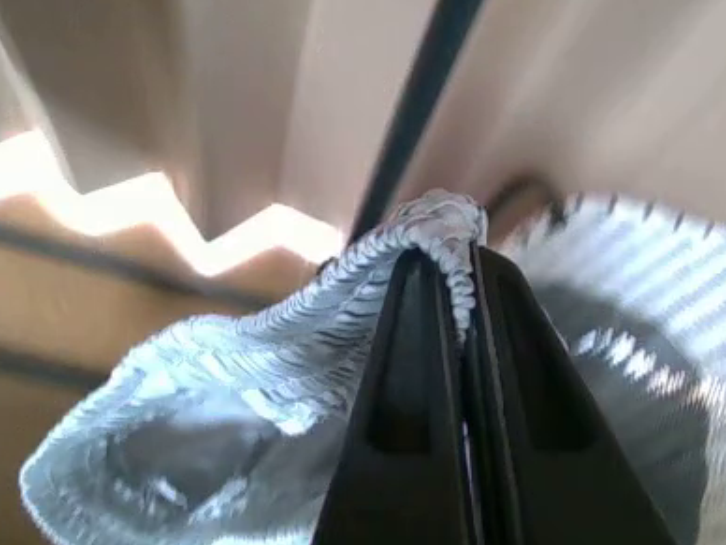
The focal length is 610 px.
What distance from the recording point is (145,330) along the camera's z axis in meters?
0.81

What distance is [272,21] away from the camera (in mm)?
582

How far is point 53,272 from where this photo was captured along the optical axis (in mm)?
807

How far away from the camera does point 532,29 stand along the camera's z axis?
54.5 cm

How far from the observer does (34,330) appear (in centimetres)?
78.0

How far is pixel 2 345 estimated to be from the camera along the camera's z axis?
768mm

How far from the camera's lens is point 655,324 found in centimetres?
67.9
